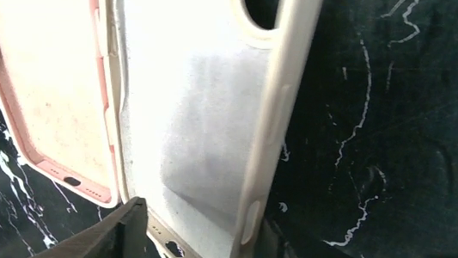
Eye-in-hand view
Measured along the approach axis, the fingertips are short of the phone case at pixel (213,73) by sixteen millimetres.
